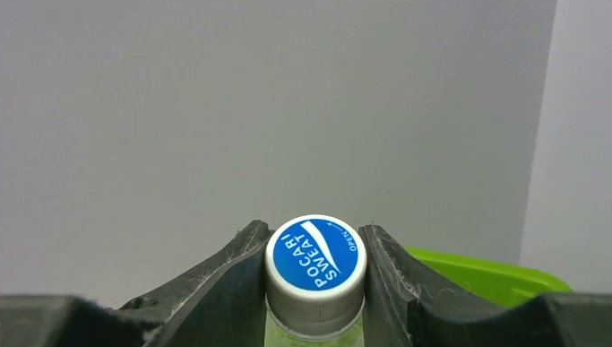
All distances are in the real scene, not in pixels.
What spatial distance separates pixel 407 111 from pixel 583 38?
0.875 feet

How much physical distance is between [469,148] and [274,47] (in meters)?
0.377

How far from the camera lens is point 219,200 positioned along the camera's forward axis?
0.631m

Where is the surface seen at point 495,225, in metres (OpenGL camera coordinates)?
(0.383, -0.104, -0.762)

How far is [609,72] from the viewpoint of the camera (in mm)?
506

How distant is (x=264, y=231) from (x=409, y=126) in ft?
1.767

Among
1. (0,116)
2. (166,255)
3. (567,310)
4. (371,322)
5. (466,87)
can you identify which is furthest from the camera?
(166,255)

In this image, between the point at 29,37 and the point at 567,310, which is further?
the point at 29,37

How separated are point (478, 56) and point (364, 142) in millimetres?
220

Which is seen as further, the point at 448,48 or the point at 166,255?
the point at 166,255

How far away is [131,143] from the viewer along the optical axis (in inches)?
22.29

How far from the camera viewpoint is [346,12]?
521 mm

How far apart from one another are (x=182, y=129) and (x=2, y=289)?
401mm

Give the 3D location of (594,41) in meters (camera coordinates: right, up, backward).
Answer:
(0.402, 0.184, -0.521)

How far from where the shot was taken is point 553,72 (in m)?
0.613

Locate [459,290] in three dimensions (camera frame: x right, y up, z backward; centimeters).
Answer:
(3.2, -2.4, -7.9)

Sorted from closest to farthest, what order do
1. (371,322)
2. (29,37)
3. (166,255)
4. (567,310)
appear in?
(567,310) → (371,322) → (29,37) → (166,255)

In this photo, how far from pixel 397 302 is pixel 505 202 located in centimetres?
75.9

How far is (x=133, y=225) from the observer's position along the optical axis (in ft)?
2.048

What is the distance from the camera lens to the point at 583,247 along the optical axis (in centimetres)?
62.4

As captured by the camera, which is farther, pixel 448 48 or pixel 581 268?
pixel 581 268

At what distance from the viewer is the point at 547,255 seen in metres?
0.730

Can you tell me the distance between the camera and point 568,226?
2.145 ft
